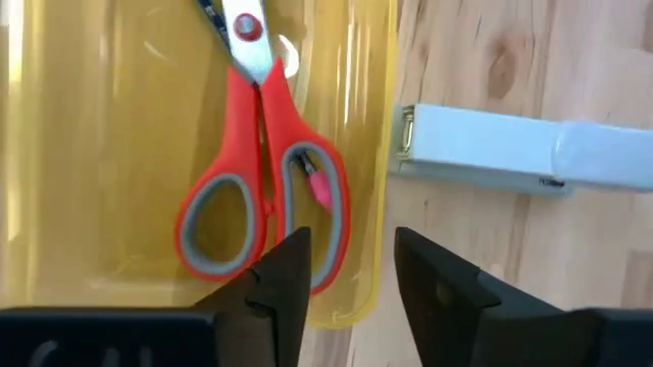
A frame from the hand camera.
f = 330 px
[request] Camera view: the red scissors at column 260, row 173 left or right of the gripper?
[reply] left
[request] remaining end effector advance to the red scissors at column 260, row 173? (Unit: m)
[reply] 0.034
